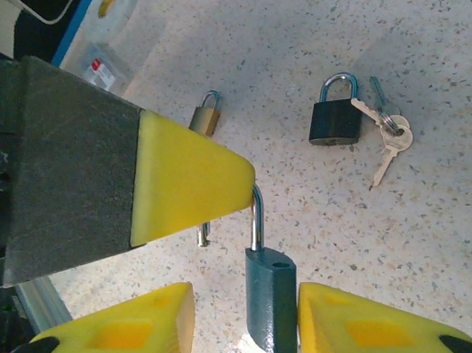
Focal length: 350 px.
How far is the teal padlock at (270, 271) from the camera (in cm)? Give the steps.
Physical size: about 1.3 cm
Edge pixels: (246, 272), (295, 271)
Apparent size = sqrt((295 - 246)^2 + (272 - 271)^2) = 49 px
Depth = focal length * physical size / apparent size = 350 * 1.3 / 49 = 9.3 cm
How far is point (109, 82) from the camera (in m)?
0.407
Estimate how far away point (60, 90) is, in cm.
8.4
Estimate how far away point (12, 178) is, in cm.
8.3
